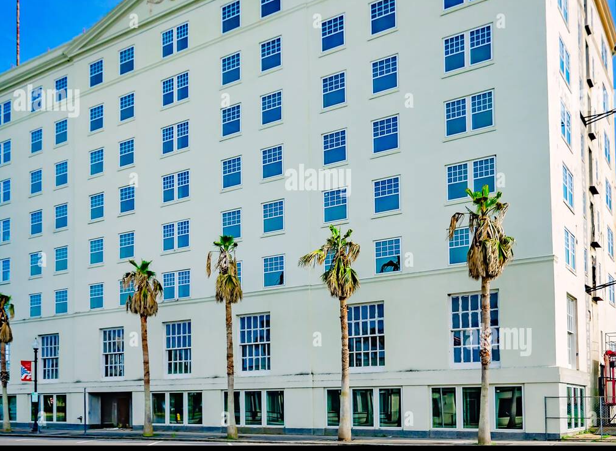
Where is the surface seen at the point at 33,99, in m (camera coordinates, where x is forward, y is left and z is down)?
(65.79, 22.80, -10.47)

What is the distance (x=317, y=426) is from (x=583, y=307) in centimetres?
1616

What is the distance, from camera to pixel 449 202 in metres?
39.9

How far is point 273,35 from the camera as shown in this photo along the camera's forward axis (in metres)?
48.6

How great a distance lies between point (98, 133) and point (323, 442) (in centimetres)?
3164

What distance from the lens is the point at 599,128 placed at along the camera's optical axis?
175 feet

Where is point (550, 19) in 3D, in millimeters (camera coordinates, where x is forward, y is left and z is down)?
(38870, -12008, -10217)

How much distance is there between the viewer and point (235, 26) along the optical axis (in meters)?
51.1

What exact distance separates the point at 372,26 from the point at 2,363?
38.8 metres

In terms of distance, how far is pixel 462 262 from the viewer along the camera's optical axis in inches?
1531

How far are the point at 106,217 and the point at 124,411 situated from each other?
542 inches

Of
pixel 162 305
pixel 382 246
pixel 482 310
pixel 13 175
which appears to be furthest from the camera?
pixel 13 175

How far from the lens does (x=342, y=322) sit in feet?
125

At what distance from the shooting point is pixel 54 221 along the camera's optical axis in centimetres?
6186

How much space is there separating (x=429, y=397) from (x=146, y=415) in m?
18.1

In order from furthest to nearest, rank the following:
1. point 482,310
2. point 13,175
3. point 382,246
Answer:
point 13,175
point 382,246
point 482,310

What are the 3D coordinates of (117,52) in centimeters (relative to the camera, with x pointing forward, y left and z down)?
(5841, 1410, -1280)

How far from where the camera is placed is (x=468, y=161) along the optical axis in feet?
130

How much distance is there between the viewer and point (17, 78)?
220 feet

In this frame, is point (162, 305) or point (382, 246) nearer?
point (382, 246)

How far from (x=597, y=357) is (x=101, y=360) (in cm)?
3316

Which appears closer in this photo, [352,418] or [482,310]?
[482,310]
